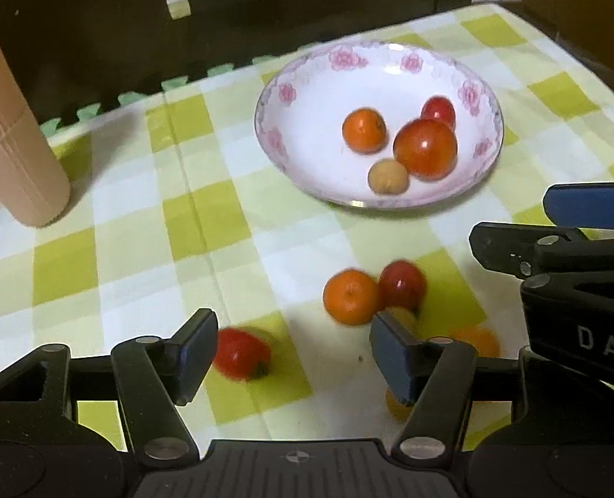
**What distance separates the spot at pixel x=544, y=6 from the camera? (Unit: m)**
0.751

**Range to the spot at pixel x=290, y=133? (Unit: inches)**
12.3

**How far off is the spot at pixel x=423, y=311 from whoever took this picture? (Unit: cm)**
24.5

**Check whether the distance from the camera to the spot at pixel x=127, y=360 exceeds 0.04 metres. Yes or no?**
Yes

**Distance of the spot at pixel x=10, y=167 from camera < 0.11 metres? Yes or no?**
No

